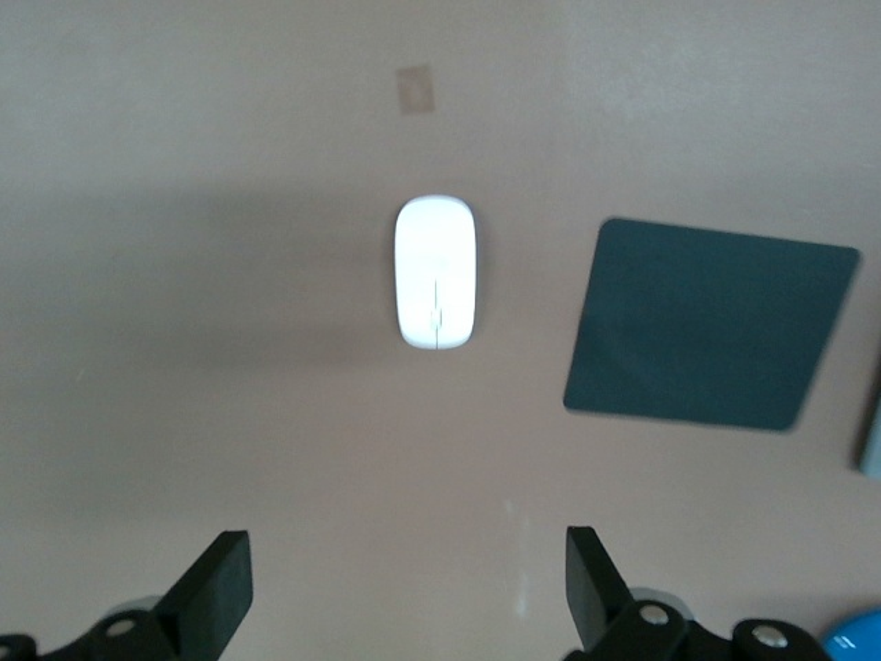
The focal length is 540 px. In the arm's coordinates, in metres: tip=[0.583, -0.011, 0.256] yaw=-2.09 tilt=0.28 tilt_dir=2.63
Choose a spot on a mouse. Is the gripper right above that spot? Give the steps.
Mouse: at (437, 270)
Where the gripper would land: (428, 298)
Error right in the picture ≈ 0.007 m
Error up in the picture ≈ 0.020 m
Picture right, in the arm's axes = (cos(yaw), sin(yaw)) = (cos(-2.09), sin(-2.09)) = (-0.496, -0.868)
Picture up, in the arm's axes = (-sin(yaw), cos(yaw)) = (0.868, -0.496)
Move = error right * picture right + error up * picture up = 0.007 * (-0.496, -0.868) + 0.020 * (0.868, -0.496) = (0.014, -0.016) m
Goal = tip + move = (0.583, -0.011) + (0.014, -0.016) = (0.597, -0.027) m
Distance to move = sqrt(0.014^2 + (-0.016)^2) = 0.021 m
Lined up (within 0.02 m)? 0.021 >= 0.02, so no
